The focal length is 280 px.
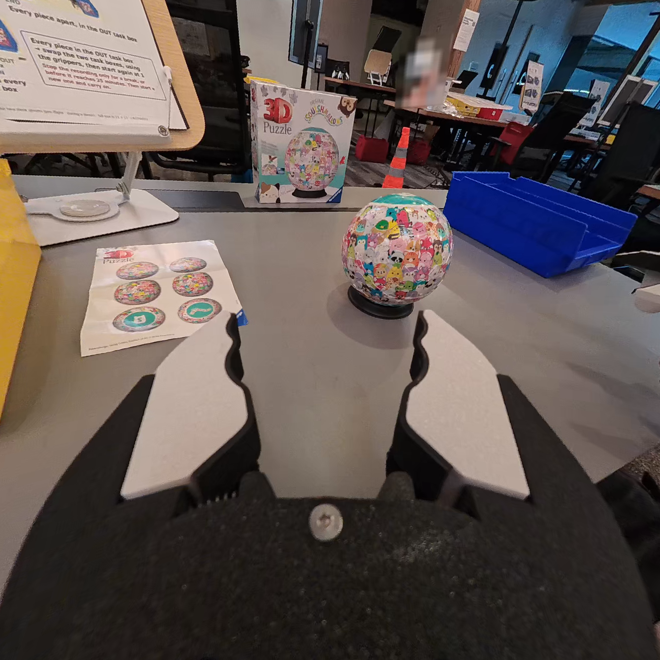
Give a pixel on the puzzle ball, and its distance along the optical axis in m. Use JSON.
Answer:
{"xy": [397, 250], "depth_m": 0.276}

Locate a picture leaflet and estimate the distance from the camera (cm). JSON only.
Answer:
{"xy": [157, 296], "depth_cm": 32.2}

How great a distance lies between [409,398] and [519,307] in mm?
431

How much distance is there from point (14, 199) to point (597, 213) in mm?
922

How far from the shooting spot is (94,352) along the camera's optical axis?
0.824ft

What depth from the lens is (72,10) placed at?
12.17 inches

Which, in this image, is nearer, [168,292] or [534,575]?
[534,575]

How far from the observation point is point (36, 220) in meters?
0.40

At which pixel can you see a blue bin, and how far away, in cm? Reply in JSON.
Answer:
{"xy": [535, 221], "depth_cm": 48.1}

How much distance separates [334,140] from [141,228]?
396 mm

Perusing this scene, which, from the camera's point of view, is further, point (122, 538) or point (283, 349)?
point (283, 349)

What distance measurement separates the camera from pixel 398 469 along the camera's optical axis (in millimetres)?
212

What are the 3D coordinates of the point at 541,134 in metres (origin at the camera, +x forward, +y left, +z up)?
(2.313, -1.768, 1.630)

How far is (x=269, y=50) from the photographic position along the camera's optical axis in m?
4.80

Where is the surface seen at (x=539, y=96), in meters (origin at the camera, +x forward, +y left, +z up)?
(3.241, -2.448, 2.738)

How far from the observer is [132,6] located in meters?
0.35

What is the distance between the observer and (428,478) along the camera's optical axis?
6.7 cm

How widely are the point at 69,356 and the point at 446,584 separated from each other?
0.32 meters

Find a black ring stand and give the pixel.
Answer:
[381,308]

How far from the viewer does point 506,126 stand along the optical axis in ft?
8.12
